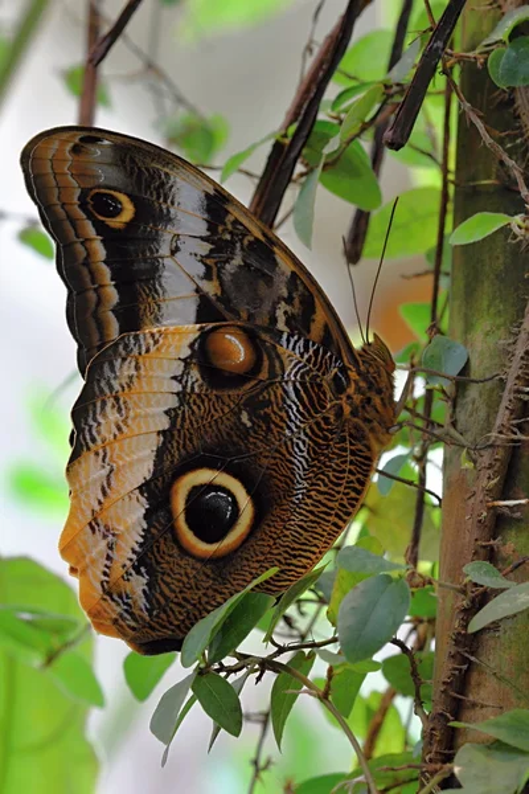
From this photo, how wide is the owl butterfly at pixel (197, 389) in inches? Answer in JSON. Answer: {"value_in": 2.7}
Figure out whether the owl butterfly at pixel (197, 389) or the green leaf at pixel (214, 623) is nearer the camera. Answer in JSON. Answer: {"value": "green leaf"}
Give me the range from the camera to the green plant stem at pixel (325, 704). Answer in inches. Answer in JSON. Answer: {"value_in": 9.6}
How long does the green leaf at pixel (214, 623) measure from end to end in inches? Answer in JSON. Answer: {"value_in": 0.9}
